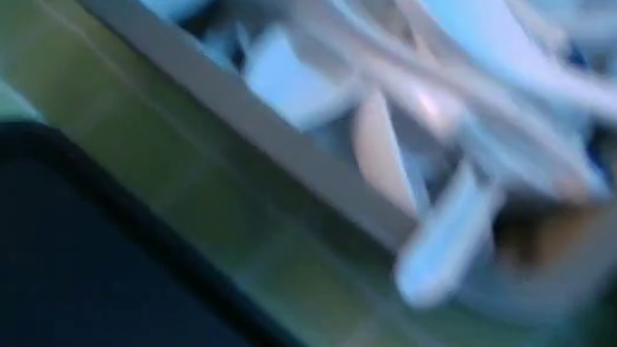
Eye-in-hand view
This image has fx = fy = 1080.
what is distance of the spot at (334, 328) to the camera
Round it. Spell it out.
forty-two centimetres

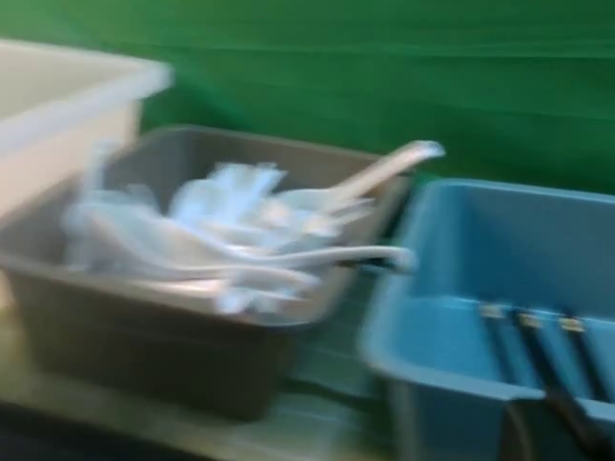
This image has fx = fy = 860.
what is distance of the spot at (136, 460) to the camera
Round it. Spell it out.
forty-seven centimetres

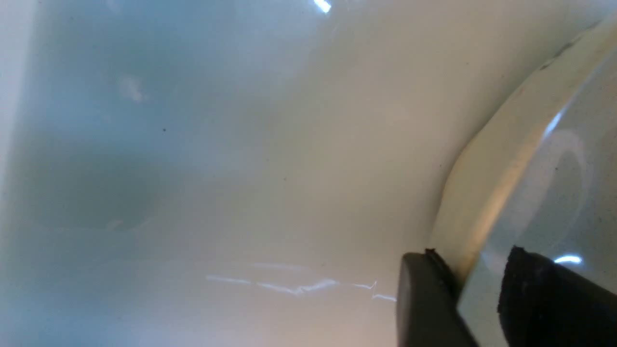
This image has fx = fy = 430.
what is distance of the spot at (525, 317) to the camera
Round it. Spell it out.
eleven centimetres

